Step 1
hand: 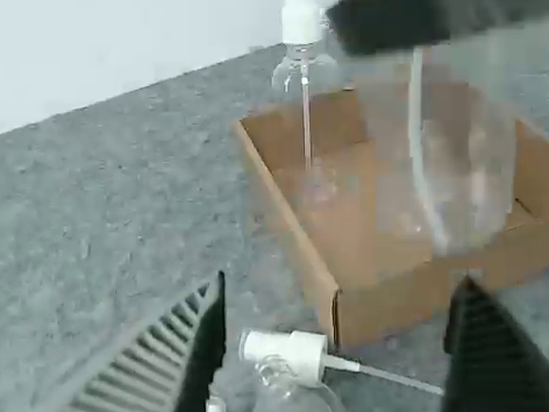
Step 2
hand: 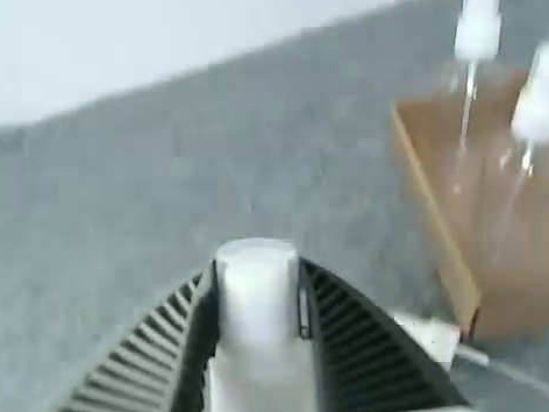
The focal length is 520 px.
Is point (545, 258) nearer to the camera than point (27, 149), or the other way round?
point (545, 258)
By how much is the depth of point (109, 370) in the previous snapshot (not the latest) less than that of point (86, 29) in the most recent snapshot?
0.454m
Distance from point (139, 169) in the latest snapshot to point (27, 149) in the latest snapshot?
about 0.135m
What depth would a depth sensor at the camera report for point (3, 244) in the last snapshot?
about 0.476m
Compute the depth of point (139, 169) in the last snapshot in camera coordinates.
about 0.499m
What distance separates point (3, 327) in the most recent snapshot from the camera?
about 0.425m
